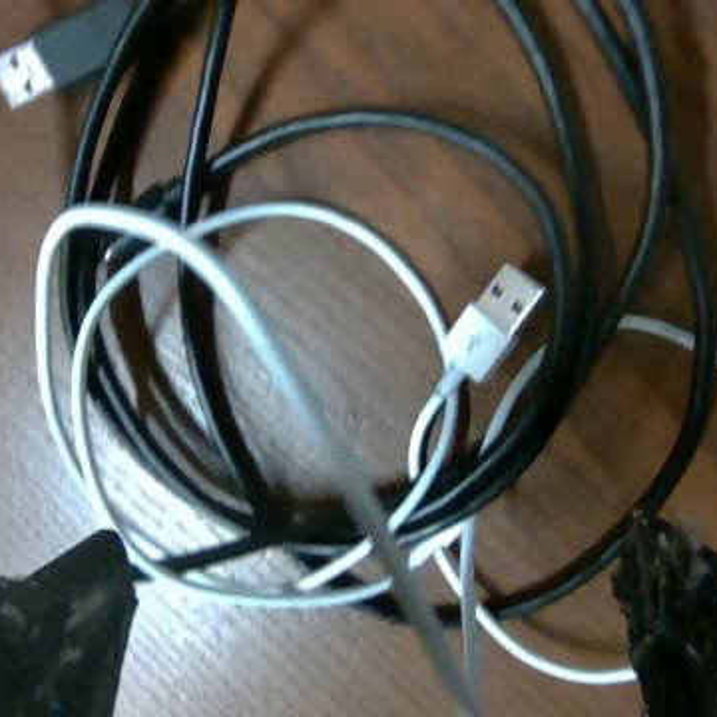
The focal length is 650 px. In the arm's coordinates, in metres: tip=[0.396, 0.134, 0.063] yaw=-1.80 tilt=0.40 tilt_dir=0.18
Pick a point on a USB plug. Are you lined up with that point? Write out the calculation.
USB plug: at (478, 341)
Going straight down, the gripper lands at: (403, 477)
Offset right in the image ≈ 0.019 m
Offset up in the image ≈ 0.035 m
Image right, in the arm's axes = (cos(yaw), sin(yaw)) = (cos(-1.80), sin(-1.80)) = (-0.227, -0.974)
Image up, in the arm's axes = (-sin(yaw), cos(yaw)) = (0.974, -0.227)
Move = offset right × image right + offset up × image up = 0.019 × (-0.227, -0.974) + 0.035 × (0.974, -0.227) = (0.030, -0.026) m
Target = tip + move = (0.396, 0.134) + (0.030, -0.026) = (0.426, 0.108) m
Distance to move = √(0.030² + (-0.026)²) = 0.040 m
Lined up (within 0.02 m)? 0.040 ≥ 0.02, so no
